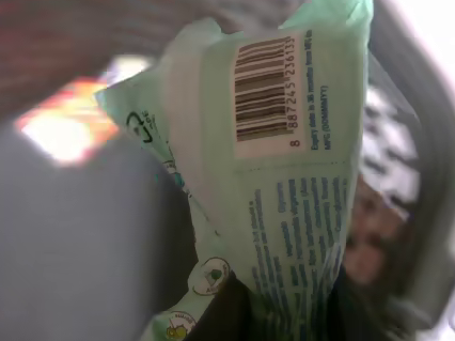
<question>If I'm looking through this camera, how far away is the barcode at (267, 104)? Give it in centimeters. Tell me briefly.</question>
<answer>The distance from the camera to the barcode at (267, 104) is 7.6 centimeters.</answer>
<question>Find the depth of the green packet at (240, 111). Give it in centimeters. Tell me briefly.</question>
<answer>The green packet at (240, 111) appears at a camera distance of 7.7 centimeters.</answer>
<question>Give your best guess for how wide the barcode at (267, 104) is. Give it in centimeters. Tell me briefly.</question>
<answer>The barcode at (267, 104) has a width of 1.4 centimeters.</answer>
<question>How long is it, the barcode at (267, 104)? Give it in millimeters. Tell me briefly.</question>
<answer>At its longest, the barcode at (267, 104) measures roughly 22 millimeters.</answer>
